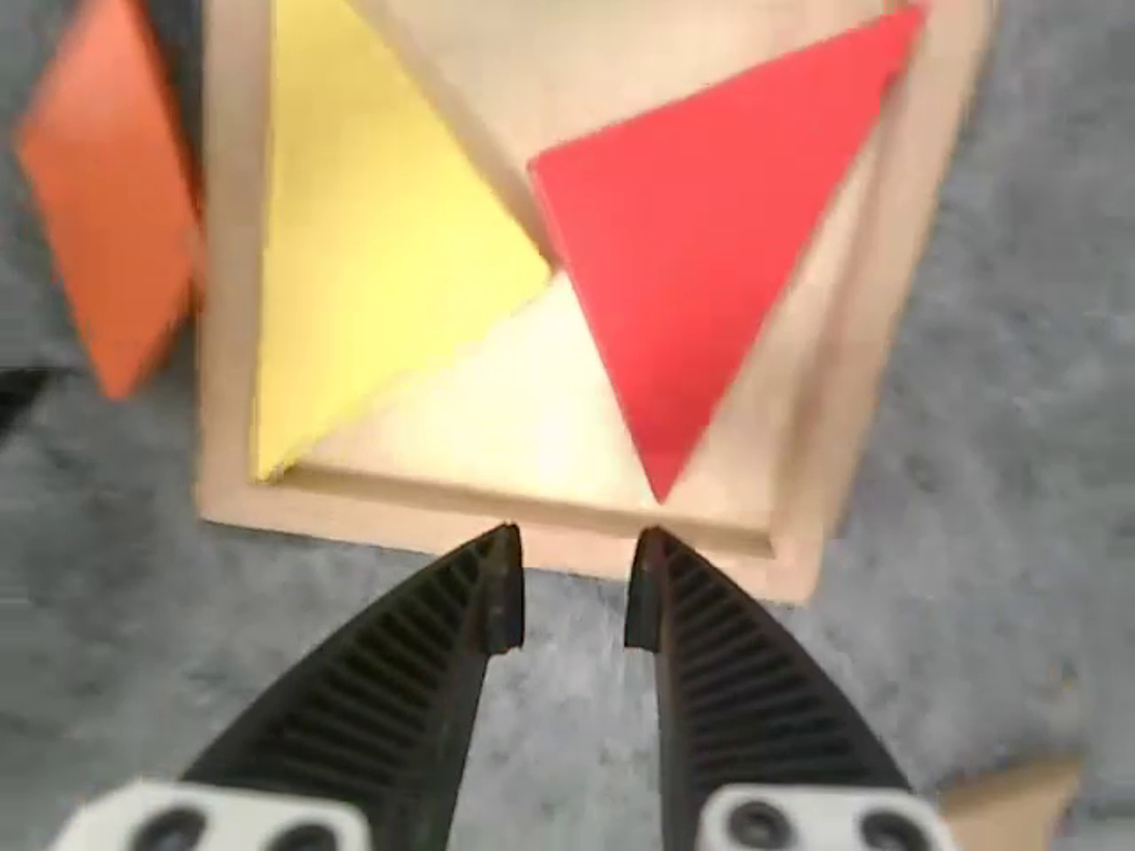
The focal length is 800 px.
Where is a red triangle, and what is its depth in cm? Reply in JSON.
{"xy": [710, 231], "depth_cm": 14.1}
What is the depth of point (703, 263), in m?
0.14
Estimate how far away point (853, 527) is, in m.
0.17
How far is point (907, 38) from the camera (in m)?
0.13
